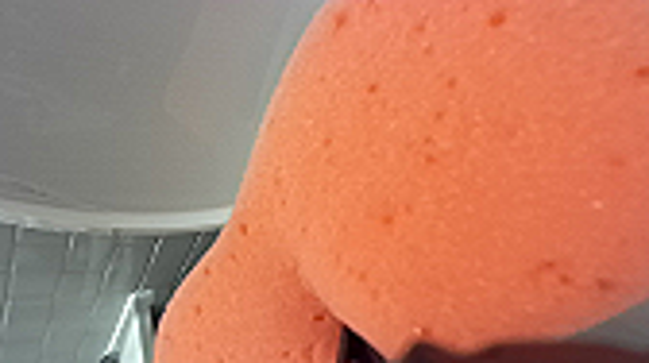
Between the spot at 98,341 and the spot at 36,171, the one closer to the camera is the spot at 36,171.
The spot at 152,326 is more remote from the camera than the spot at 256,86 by 45.4cm.
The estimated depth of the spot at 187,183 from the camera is 30.8cm.
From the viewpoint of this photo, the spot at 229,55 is 26.7cm away.
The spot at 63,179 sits 26.8cm from the camera.
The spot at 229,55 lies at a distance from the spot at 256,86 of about 3.3cm.
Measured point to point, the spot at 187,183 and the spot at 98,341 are 77.3cm apart.
